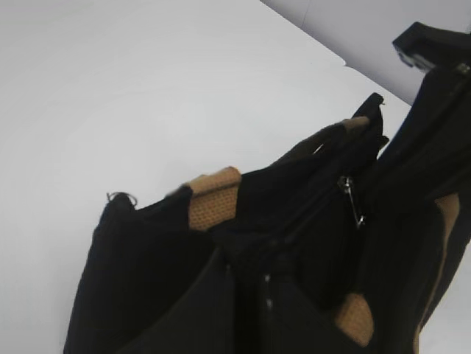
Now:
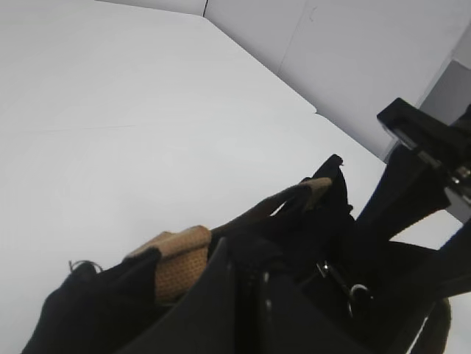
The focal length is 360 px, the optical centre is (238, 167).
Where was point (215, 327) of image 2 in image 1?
on the gripper
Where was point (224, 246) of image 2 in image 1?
on the gripper
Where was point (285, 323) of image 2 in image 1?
on the gripper
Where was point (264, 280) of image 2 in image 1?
on the gripper
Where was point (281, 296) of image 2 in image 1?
on the gripper
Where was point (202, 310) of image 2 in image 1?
on the gripper
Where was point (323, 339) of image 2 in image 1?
on the gripper
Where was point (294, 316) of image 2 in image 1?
on the gripper
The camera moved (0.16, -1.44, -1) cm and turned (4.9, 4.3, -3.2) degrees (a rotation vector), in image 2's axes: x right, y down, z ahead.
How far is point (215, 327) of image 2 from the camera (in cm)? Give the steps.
In image 1: it moves with the camera, so can't triangulate
Depth by eye: about 6.9 cm
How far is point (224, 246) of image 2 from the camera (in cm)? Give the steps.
In image 1: it moves with the camera, so can't triangulate
Depth by eye: about 10.8 cm
